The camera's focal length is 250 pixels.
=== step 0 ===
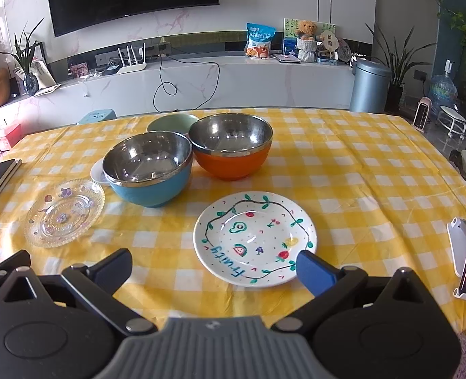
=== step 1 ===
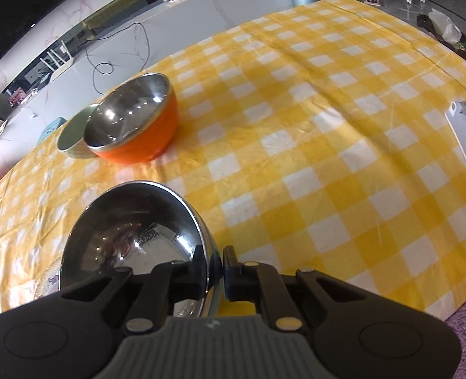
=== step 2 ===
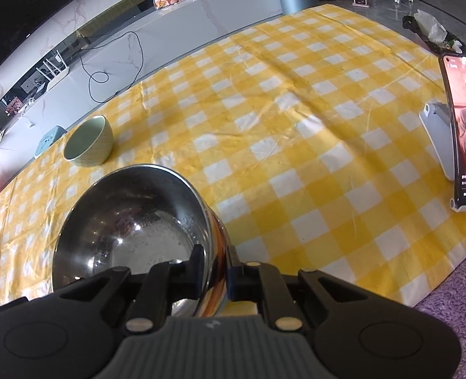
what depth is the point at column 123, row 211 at about 17.5cm
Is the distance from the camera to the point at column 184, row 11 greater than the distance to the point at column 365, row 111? yes
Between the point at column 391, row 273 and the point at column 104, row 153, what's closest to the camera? the point at column 391, row 273
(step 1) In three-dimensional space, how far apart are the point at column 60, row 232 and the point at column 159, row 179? about 17.8cm
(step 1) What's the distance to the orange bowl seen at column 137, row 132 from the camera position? about 24.6cm
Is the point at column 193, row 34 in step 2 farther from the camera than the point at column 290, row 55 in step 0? no
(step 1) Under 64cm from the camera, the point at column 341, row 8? yes
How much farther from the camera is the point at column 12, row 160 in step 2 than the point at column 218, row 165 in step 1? 108.8cm
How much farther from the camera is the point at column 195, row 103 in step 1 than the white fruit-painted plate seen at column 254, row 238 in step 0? 4.9cm
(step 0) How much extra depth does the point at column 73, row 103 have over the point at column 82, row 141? about 96.8cm
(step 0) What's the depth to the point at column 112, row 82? about 144.9cm
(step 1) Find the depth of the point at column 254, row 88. about 33.2cm
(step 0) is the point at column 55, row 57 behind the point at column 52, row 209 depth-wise yes
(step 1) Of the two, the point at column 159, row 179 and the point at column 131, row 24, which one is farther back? the point at column 131, row 24
